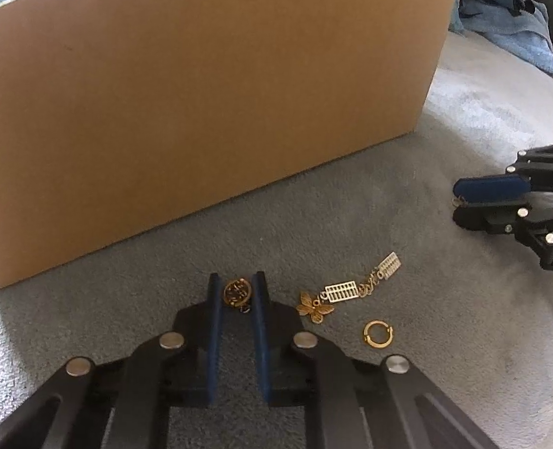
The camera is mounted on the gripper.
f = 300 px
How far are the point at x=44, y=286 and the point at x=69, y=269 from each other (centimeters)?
Around 1.5 centimeters.
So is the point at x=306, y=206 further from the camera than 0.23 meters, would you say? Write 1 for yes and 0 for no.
0
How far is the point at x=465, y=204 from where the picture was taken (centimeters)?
Around 16.9 centimeters.
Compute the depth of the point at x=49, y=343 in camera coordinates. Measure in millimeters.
Around 87 millimeters.
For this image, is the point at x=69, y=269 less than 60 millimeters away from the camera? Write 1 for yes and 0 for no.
0
